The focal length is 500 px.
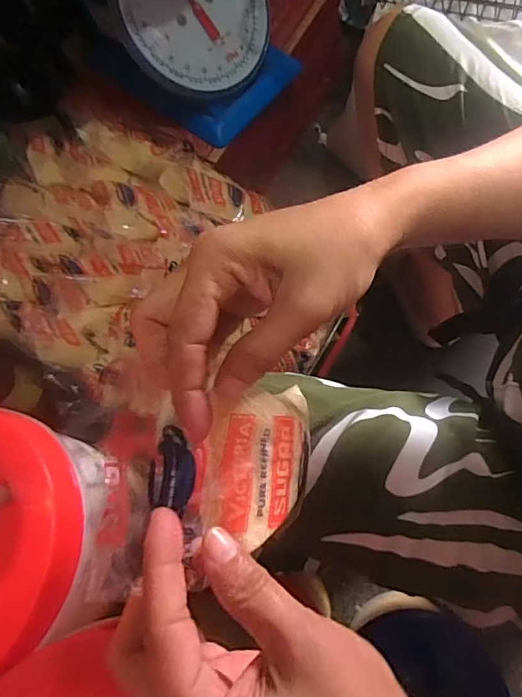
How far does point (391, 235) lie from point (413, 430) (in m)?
0.182

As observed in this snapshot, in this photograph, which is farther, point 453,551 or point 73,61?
point 73,61

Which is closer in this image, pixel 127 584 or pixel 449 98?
pixel 127 584

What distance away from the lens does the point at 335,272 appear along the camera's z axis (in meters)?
0.206

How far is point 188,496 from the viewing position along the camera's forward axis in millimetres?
225

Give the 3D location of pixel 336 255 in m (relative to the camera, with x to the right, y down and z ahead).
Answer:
(0.033, -0.040, 0.205)

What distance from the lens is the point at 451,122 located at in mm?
388

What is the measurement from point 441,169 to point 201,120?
0.590 metres

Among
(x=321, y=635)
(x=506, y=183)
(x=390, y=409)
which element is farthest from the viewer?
(x=390, y=409)

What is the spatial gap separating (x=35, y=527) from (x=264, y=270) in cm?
22.1

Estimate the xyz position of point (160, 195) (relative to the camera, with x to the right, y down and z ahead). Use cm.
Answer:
(-11.7, -19.5, 64.5)

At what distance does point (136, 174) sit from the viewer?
669 mm

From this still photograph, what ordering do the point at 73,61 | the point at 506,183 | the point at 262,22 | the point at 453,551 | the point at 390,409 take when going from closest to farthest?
the point at 506,183 → the point at 453,551 → the point at 390,409 → the point at 262,22 → the point at 73,61

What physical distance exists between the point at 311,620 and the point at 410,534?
0.151 m

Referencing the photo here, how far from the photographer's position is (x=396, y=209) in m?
0.216

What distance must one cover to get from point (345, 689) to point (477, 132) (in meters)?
0.393

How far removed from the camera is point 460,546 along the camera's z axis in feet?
1.054

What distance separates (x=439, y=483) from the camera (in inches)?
12.88

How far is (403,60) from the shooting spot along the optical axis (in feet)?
1.267

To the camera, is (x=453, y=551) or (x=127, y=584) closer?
(x=127, y=584)

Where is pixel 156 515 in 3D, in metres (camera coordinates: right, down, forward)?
(-0.037, 0.064, 0.215)

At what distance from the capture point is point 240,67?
70.3cm

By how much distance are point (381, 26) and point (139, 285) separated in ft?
1.289
